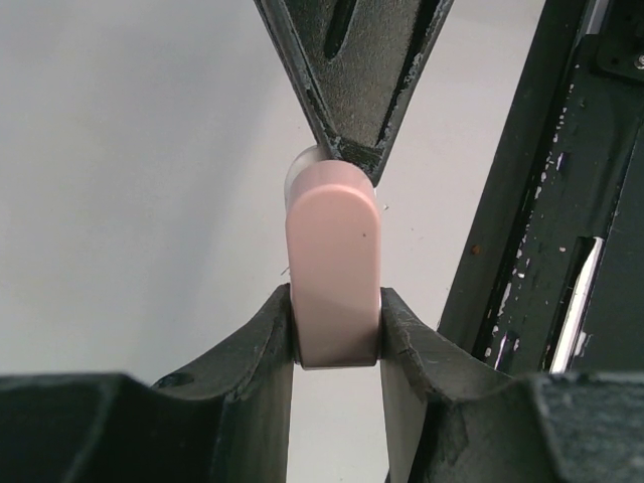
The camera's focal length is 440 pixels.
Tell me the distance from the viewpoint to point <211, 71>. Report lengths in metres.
0.392

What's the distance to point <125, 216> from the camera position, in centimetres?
38.0

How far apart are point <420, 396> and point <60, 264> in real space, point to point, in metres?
0.396

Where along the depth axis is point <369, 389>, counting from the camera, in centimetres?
33.3

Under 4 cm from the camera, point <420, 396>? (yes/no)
no

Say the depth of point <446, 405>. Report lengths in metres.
0.050

